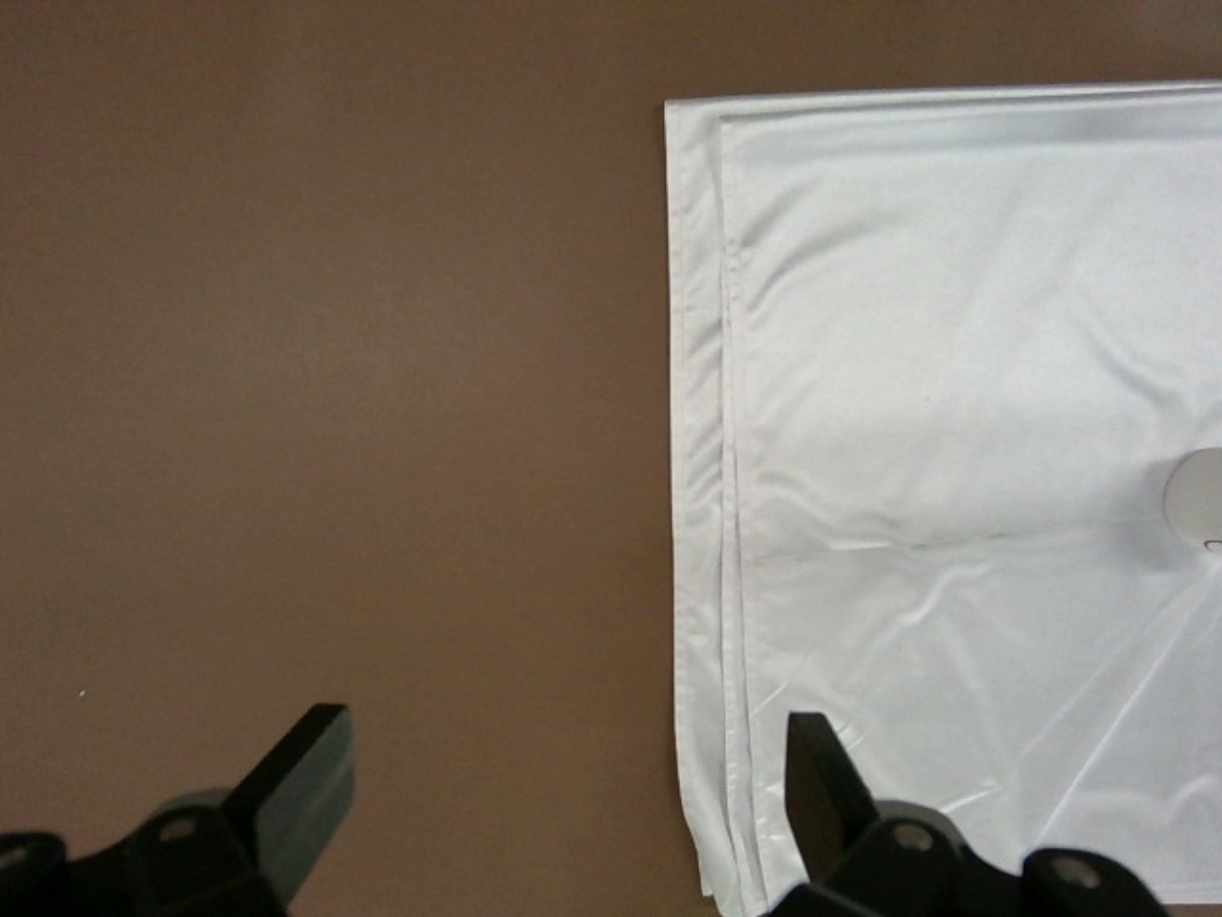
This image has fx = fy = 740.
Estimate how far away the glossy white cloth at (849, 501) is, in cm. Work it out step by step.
Physical span: about 41.1 cm
Opposite edges: (675, 504), (1159, 496)
Span in the image = sqrt((1159 - 675)^2 + (504 - 496)^2) = 484 px
Distance from the camera = focal length * physical span / span in the image = 740 * 41.1 / 484 = 62.8 cm
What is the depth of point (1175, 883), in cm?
66.2
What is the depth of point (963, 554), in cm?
62.4
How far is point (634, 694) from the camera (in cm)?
63.6
